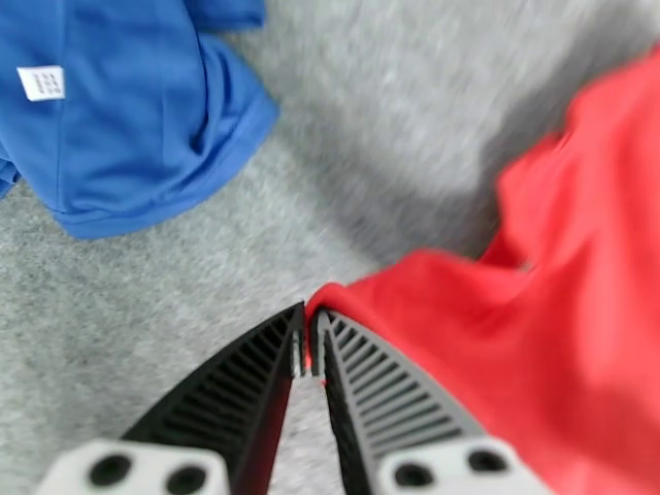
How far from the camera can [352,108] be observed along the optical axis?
24.3 cm

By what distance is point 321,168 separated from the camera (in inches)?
9.55

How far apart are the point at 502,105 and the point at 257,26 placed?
0.448ft

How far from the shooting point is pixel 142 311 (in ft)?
0.770

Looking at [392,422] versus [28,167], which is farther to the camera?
[28,167]

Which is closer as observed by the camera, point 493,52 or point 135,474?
point 135,474

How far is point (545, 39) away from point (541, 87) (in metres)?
0.025

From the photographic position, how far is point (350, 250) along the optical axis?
9.80 inches

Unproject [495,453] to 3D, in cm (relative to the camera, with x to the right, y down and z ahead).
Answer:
(2.8, 3.4, 7.6)

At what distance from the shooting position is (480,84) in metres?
0.252

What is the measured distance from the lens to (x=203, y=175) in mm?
224

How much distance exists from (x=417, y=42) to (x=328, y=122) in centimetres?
6.3

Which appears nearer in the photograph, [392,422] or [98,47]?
[392,422]

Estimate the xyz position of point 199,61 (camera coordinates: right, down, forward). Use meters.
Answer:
(-0.057, -0.085, 0.220)

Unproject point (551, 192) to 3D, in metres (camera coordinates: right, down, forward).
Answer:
(0.116, -0.026, 0.239)

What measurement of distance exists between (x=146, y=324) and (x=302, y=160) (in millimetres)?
114

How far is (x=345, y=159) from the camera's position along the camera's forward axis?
0.245 meters

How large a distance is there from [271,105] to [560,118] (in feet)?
0.528

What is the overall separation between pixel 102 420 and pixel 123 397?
0.049ft

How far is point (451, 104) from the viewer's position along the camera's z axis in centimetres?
25.1

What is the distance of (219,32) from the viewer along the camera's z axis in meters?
0.239
